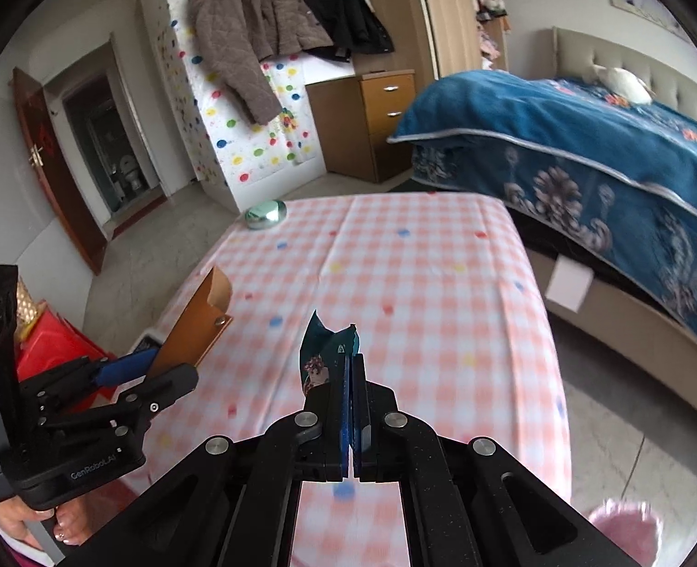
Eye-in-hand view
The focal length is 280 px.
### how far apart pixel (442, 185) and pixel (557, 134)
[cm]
28.8cm

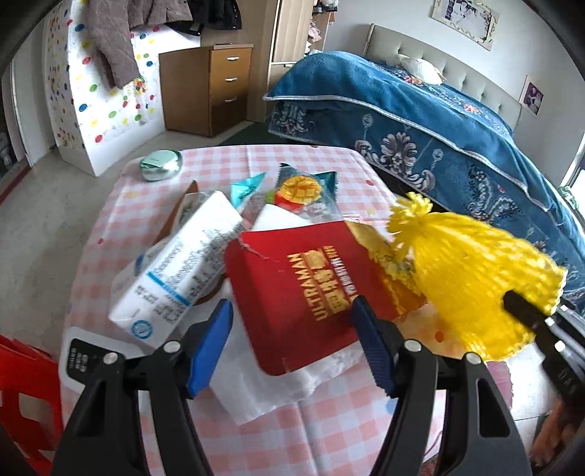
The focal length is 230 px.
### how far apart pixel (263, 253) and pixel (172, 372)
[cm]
7.8cm

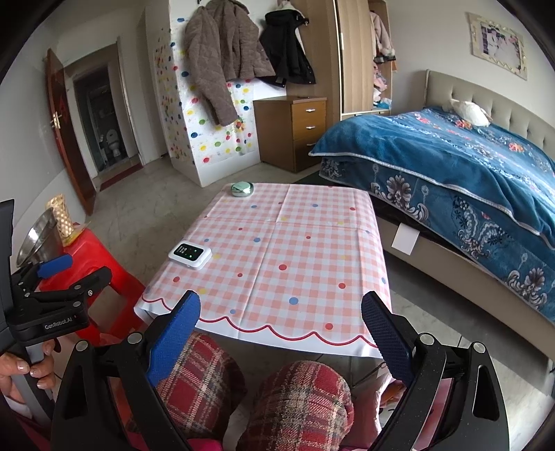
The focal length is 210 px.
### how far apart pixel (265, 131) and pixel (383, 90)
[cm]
141.4cm

